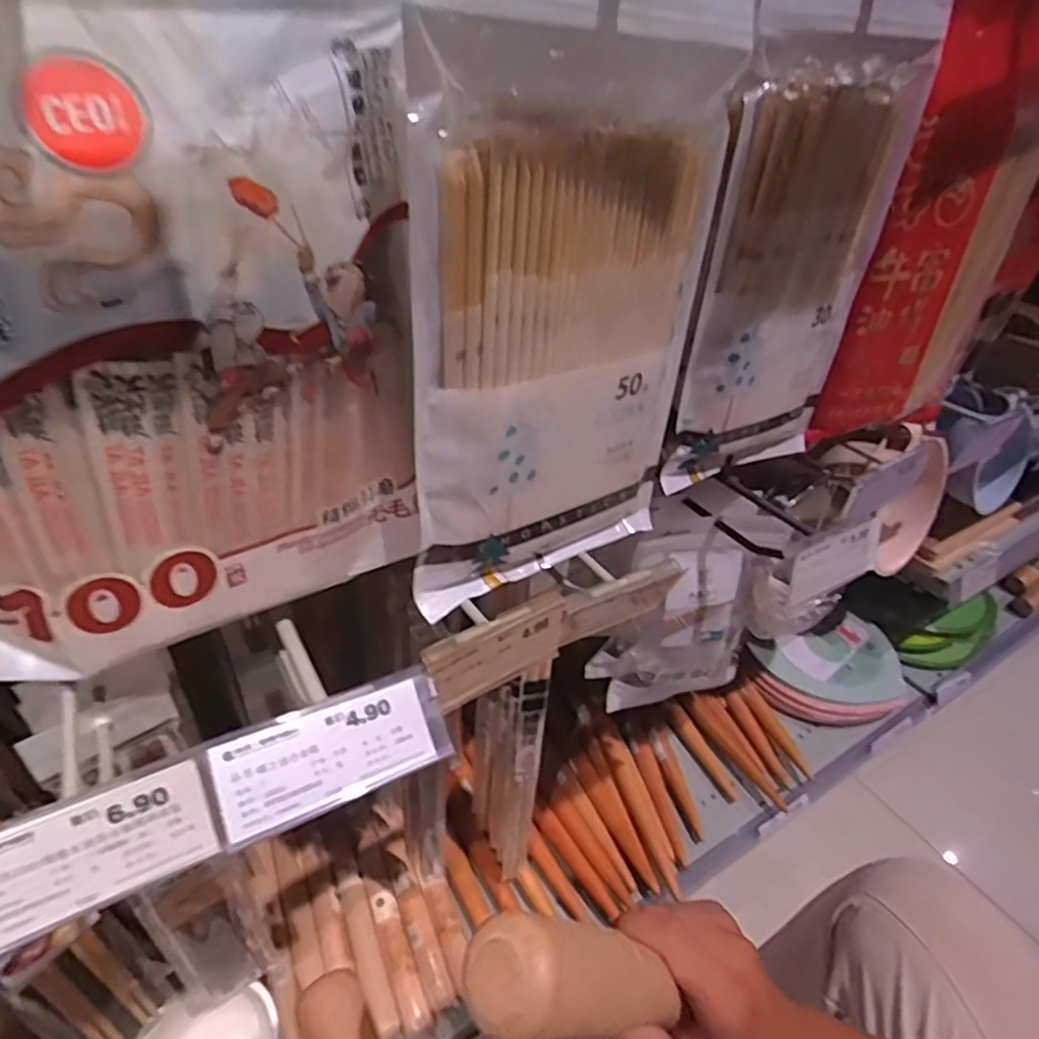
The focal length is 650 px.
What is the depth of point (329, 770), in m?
0.28
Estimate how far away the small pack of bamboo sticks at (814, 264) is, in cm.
39.1
